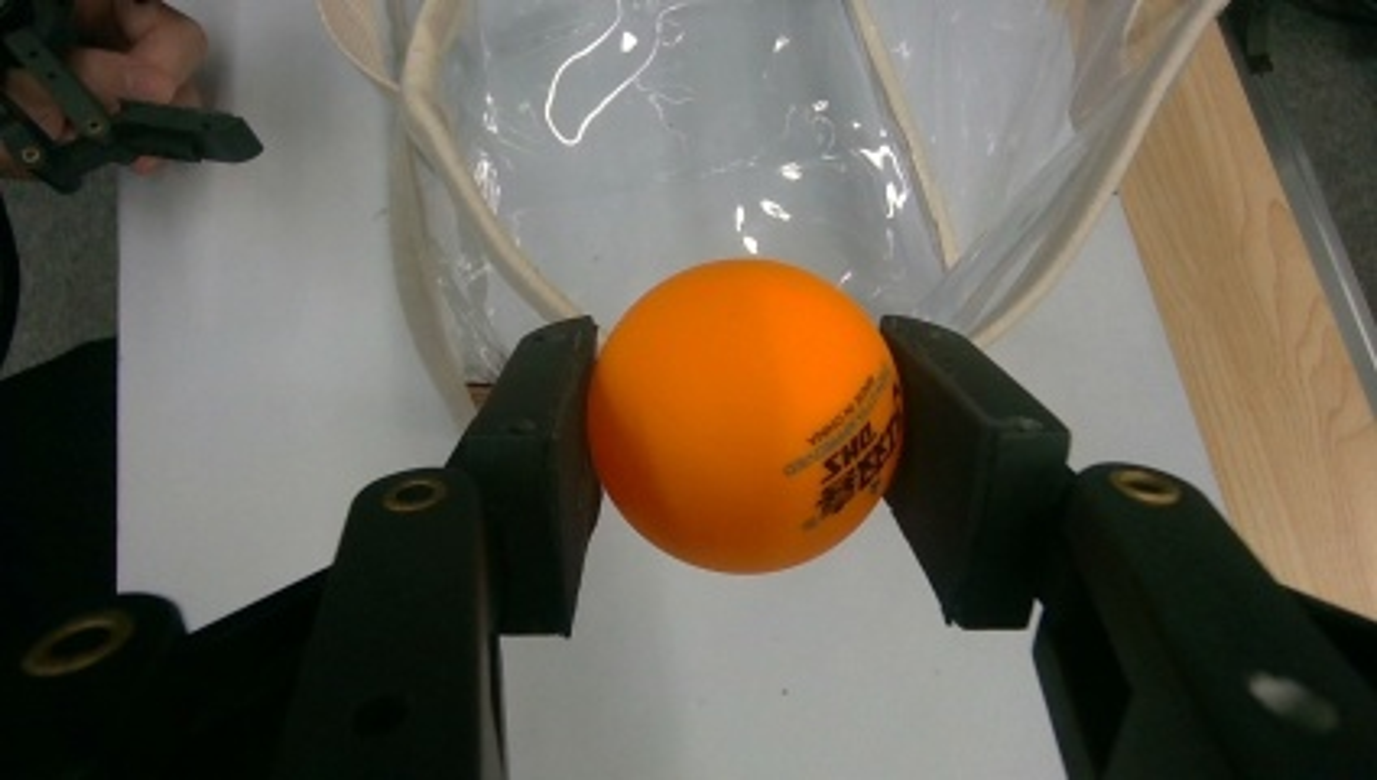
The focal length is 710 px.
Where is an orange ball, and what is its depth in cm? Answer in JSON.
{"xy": [742, 394], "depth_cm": 8.6}
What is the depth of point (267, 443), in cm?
32.7
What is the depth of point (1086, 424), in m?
0.325
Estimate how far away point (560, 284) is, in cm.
34.2
